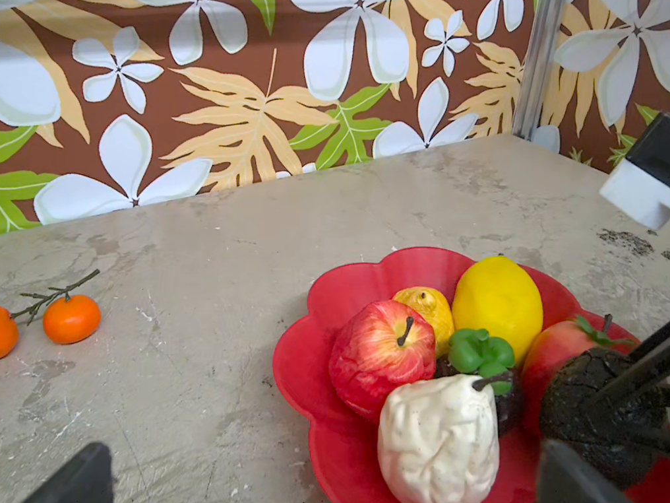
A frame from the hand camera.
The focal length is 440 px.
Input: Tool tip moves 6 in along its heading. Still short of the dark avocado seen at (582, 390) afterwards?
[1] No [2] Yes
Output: [1] No
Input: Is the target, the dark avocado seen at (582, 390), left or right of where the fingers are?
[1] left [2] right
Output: [2] right
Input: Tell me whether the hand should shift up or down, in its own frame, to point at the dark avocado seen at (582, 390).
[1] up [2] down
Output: [2] down
